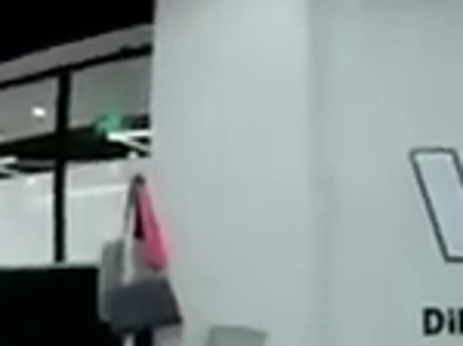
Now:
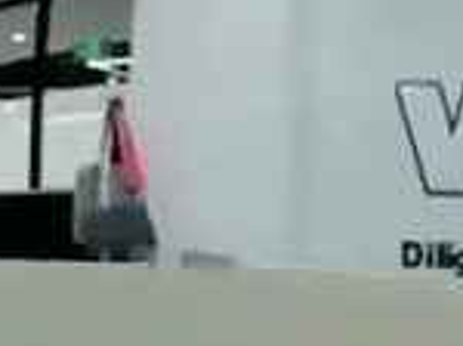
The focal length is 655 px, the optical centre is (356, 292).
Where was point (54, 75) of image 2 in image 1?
[75, 149]
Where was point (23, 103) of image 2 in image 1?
[45, 176]
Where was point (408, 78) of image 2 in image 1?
[423, 146]
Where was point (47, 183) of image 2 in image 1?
[72, 256]
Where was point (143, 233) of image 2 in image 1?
[167, 311]
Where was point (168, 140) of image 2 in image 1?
[190, 215]
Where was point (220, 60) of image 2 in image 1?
[239, 134]
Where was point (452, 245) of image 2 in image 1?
out of view
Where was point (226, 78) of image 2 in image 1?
[245, 153]
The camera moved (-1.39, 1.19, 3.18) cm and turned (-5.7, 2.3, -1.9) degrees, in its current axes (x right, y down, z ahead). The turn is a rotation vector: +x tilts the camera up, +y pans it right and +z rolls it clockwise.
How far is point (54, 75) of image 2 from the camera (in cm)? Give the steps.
Match in image 1: (75, 149)
Lens distortion: too large to triangulate
Depth by eye ≈ 331.3 cm
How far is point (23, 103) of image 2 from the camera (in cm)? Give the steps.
Match in image 1: (45, 176)
Lens distortion: too large to triangulate
Depth by eye ≈ 338.9 cm
